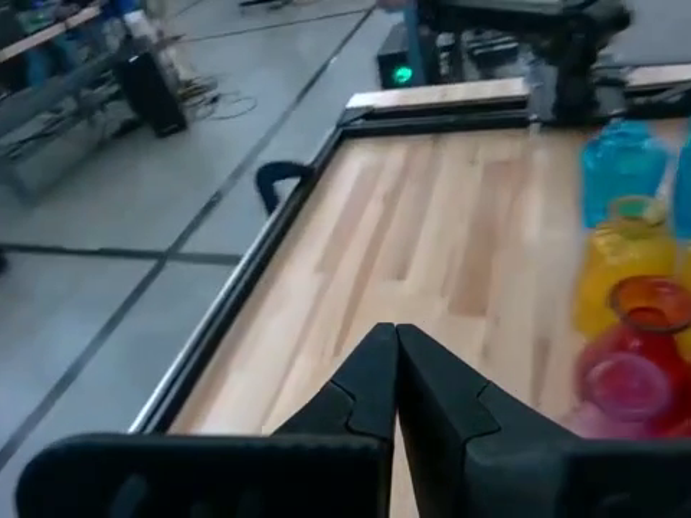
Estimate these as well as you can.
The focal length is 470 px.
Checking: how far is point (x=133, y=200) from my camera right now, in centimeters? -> 281.3
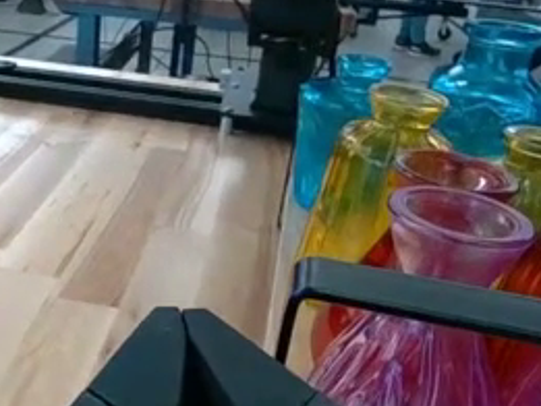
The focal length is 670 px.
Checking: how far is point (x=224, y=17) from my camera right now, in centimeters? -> 176.2
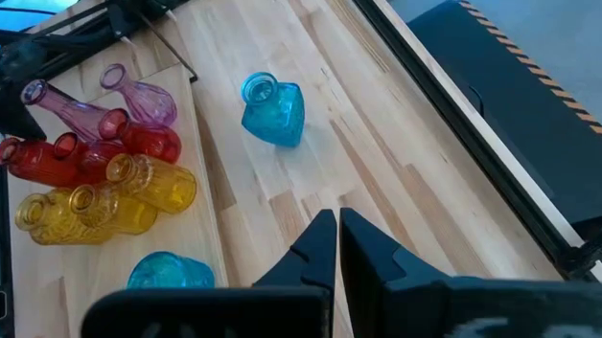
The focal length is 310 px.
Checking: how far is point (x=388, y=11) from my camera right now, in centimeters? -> 50.2
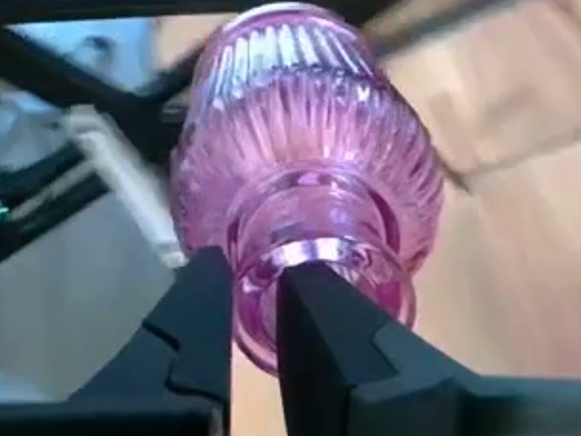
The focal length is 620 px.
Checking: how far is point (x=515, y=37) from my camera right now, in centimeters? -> 41.0
